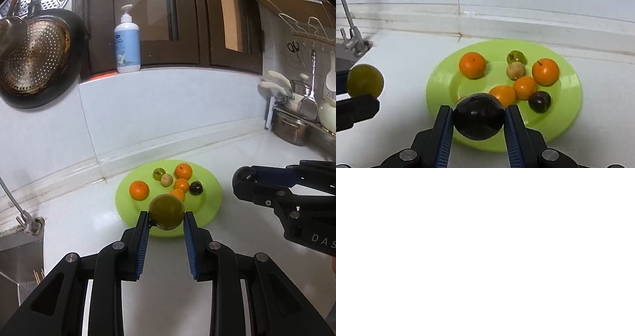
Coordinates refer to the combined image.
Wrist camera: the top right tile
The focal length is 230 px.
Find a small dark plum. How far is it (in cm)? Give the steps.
Position in the image: (540, 101)
Edge pixels: (527, 102), (551, 102)
Span in pixels = 551 - 527 = 24 px
Actual span: about 3.0 cm
Distance from the camera = focal length * actual span / span in pixels = 230 * 3.0 / 24 = 28.8 cm
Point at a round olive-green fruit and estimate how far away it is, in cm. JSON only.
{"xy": [364, 80], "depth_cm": 14.3}
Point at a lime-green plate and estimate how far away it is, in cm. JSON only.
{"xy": [568, 91], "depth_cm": 29.7}
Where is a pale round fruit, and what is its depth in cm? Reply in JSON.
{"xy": [515, 70], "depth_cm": 32.8}
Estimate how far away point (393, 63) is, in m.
0.407
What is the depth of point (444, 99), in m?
0.308
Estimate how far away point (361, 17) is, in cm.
52.6
